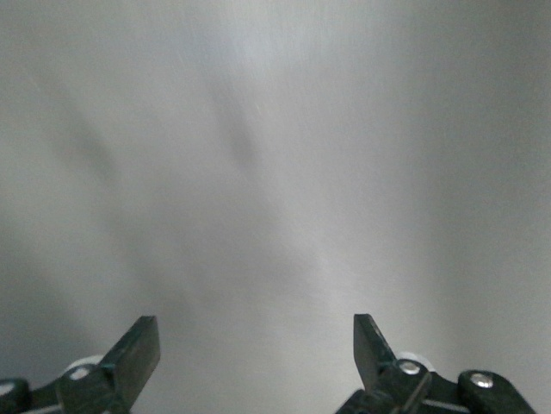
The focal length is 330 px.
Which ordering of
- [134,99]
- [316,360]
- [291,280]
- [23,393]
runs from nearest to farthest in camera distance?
[23,393]
[134,99]
[291,280]
[316,360]

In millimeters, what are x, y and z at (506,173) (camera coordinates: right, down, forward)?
(174, -28, 253)

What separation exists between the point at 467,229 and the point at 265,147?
0.572 ft

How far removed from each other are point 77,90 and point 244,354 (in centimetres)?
23.0

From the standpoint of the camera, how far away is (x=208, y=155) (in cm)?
22.4

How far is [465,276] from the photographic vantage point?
0.28 meters

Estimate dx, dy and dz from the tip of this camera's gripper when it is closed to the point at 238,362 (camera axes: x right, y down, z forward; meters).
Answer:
(-0.023, 0.067, 0.118)

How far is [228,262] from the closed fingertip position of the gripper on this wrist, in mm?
94

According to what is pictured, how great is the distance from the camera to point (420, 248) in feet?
0.87

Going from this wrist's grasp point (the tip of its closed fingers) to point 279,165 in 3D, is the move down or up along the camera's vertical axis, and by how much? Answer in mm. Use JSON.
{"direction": "up", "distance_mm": 94}

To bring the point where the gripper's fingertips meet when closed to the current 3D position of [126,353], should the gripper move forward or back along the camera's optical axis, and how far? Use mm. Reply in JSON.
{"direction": "back", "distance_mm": 45}

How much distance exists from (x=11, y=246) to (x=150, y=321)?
0.16m

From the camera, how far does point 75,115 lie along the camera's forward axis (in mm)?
207

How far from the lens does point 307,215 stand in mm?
246

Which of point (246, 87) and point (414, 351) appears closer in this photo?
point (246, 87)

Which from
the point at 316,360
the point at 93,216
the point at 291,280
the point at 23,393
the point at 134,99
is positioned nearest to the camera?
the point at 23,393

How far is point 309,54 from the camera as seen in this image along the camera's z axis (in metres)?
0.21

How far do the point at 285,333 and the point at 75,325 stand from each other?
0.538 ft

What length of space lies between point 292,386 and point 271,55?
0.27m

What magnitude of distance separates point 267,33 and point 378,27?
71 mm

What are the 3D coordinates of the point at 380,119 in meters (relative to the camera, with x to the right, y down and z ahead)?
(0.071, -0.063, 0.229)

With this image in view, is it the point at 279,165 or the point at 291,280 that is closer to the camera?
the point at 279,165

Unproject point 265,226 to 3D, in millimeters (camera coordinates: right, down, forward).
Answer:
(-9, 11, 245)

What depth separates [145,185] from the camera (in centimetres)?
22.6

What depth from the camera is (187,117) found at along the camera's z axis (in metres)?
0.21

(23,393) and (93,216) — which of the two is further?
(93,216)

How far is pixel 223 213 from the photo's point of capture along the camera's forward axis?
0.24m
